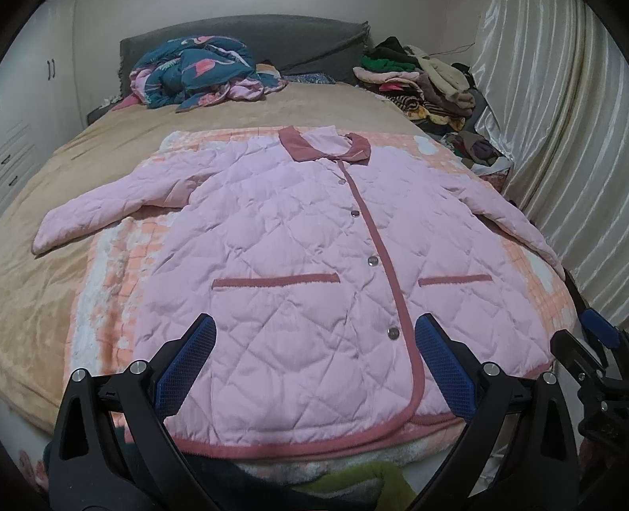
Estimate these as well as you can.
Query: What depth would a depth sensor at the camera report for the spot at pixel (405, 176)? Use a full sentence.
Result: The distance between the lens and the spot at pixel (405, 176) is 19.6 in.
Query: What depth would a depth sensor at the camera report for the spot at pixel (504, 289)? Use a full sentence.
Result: The distance between the lens and the spot at pixel (504, 289) is 11.6 in.
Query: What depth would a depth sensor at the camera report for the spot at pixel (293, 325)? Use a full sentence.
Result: The distance between the lens and the spot at pixel (293, 325) is 9.2 in.
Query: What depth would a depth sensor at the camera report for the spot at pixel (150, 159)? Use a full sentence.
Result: The distance between the lens and the spot at pixel (150, 159) is 20.0 in.
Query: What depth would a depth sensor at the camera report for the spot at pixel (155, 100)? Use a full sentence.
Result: The distance between the lens and the spot at pixel (155, 100) is 38.7 in.
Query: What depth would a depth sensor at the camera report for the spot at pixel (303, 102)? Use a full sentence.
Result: The distance between the lens and the spot at pixel (303, 102) is 39.8 in.
